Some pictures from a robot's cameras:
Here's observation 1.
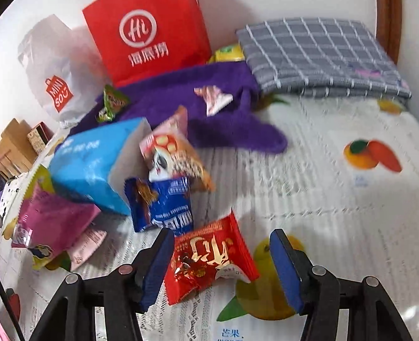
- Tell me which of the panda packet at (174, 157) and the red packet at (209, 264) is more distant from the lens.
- the panda packet
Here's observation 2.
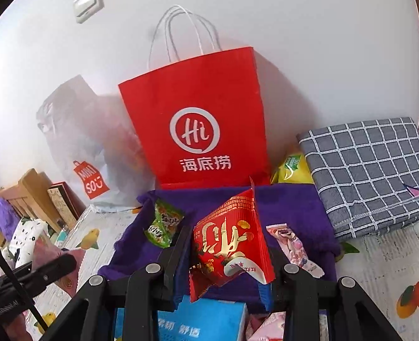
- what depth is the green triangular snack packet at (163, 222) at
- ~31.0 centimetres
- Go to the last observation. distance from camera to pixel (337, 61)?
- ~27.8 centimetres
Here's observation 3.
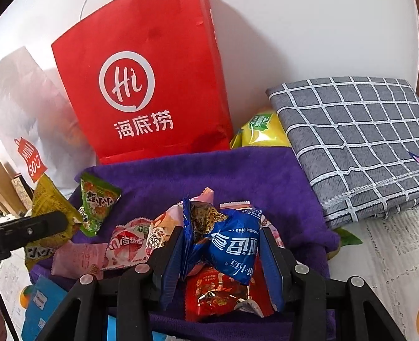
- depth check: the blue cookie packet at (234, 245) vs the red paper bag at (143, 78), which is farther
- the red paper bag
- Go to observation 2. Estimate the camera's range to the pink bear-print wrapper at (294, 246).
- ~23.1 centimetres
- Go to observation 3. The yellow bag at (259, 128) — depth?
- ~25.9 centimetres
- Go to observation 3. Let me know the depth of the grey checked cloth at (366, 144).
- ~19.5 centimetres
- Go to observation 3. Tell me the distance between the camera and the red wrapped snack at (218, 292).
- ~12.0 centimetres
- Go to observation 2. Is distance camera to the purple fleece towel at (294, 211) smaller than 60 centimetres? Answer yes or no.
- yes
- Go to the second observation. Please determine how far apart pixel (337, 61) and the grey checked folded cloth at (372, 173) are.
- ~22.9 centimetres
